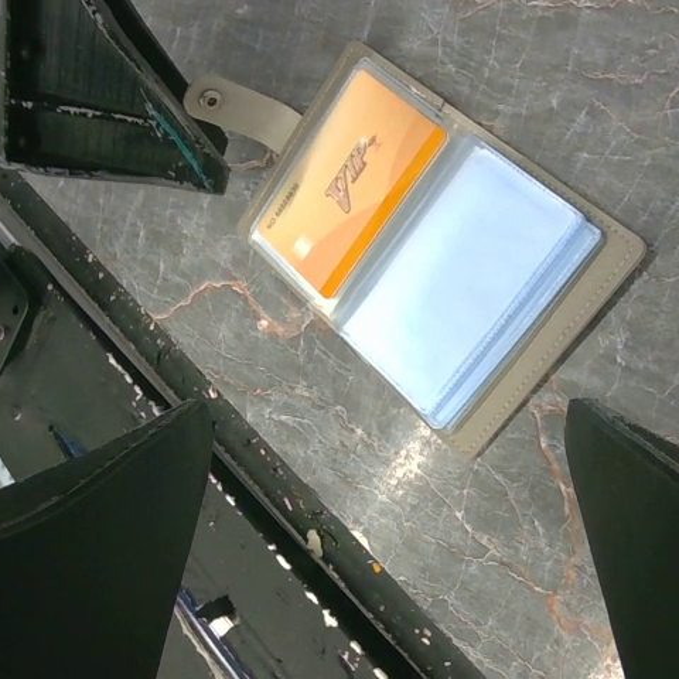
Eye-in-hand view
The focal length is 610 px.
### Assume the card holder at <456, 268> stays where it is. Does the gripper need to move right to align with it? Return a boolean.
True

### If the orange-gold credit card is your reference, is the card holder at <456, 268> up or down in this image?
down

